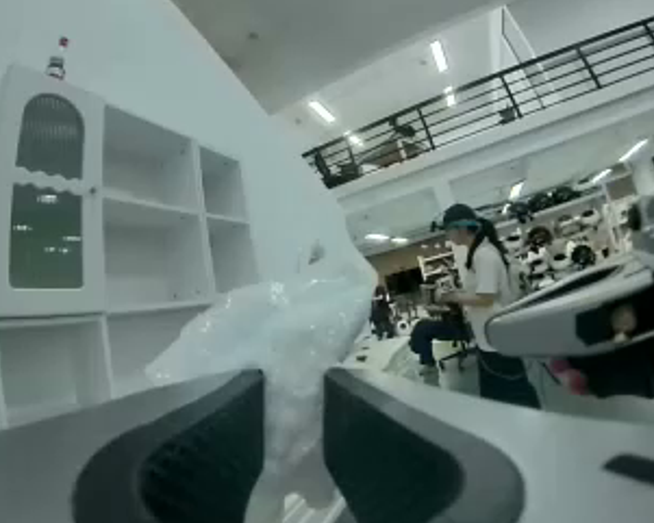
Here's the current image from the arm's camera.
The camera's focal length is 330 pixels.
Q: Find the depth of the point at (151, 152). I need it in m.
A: approx. 1.160 metres
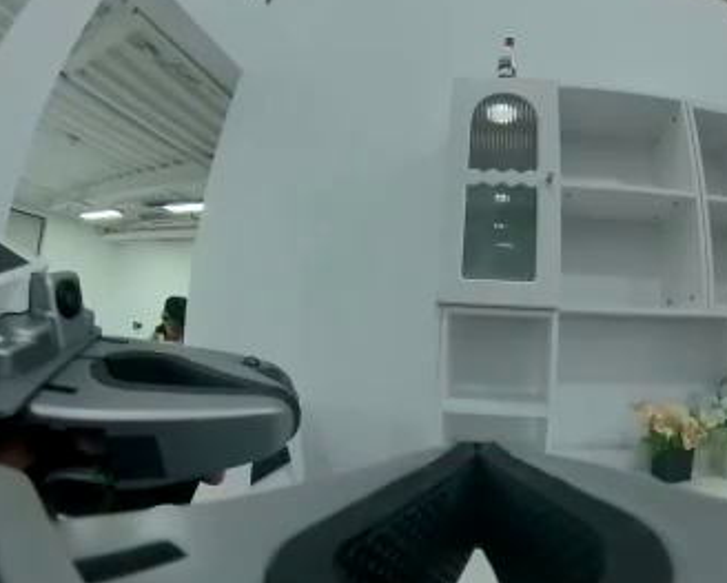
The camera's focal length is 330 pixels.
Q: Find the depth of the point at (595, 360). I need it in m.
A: approx. 0.860 metres
